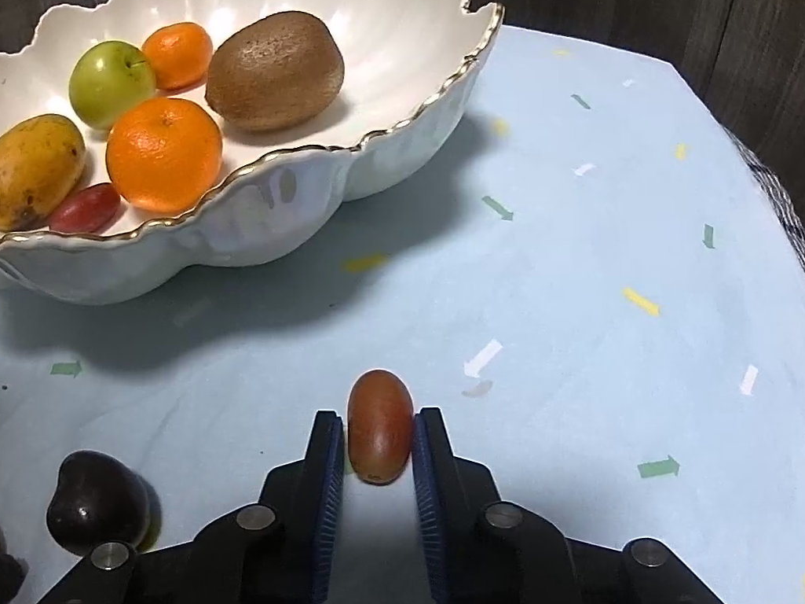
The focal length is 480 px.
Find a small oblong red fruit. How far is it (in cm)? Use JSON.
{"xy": [381, 436], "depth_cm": 11.5}
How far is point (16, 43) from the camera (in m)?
0.37
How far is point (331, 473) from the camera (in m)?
0.10
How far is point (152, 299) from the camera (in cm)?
16.1
